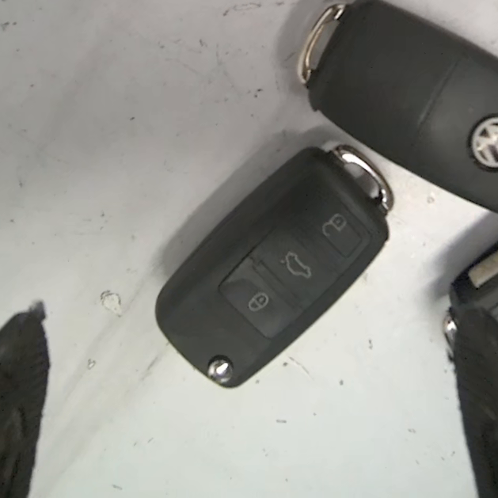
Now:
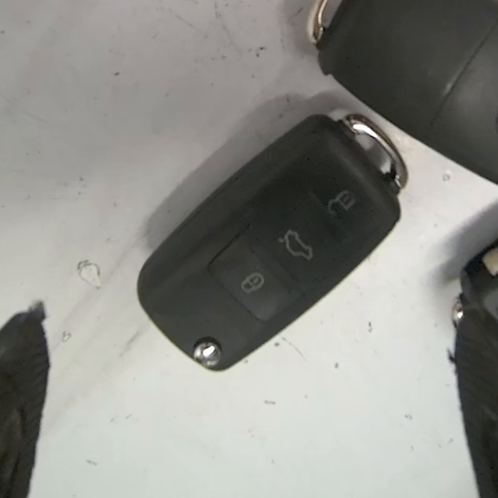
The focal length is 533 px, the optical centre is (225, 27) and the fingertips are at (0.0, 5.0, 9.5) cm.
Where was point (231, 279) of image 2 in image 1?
[239, 299]
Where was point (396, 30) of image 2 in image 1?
[373, 69]
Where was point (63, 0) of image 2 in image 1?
[84, 55]
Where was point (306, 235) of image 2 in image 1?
[305, 256]
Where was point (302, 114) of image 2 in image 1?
[297, 147]
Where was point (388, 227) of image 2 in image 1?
[379, 246]
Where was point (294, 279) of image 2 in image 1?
[296, 297]
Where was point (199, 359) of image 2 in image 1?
[213, 376]
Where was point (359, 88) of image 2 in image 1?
[344, 121]
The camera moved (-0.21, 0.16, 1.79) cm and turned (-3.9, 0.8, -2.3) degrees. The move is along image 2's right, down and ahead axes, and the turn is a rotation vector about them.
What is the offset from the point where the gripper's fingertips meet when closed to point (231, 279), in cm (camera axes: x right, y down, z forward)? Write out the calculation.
Same point in image 1: (239, 299)
Lens distortion: small, but non-square pixels can throw off triangulation
Estimated depth ≈ 12.1 cm
Right of the camera ≈ 0.1 cm
Down from the camera ≈ 5.4 cm
Offset = (right, down, depth) − fingertips = (0.1, 5.4, 12.1) − (0.0, 5.0, 9.5) = (0.1, 0.4, 2.6) cm
Is that point where the fingertips would close? no
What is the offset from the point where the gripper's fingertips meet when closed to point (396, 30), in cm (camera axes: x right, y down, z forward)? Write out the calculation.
Same point in image 1: (373, 69)
Lens distortion: small
With the camera's turn undone = (373, 69) rotated by (3.9, -0.8, 2.3) degrees = (363, 38)
Disparity in x = 363 − 396 = -33 px
Pixels from centre = 363 − 225 = 138 px
Depth = (focal length × move right − pixels from centre × move ahead) / disparity = (533 × (-0.21) − 138 × 1.79) / (-33) = (-111.93 − 247.02) / (-33) = -358.95 / (-33) = 10.9 cm
Right of the camera = (x − centre x) × depth / focal length = (396 − 225) × 10.9 / 533 = 3.5 cm
Down from the camera = (y − centre y) × depth / focal length = (30 − 27) × 10.9 / 533 = 0.1 cm
Offset = (right, down, depth) − fingertips = (3.5, 0.1, 10.9) − (0.0, 5.0, 9.5) = (3.5, -4.9, 1.4) cm
Is that point where the fingertips would close? no
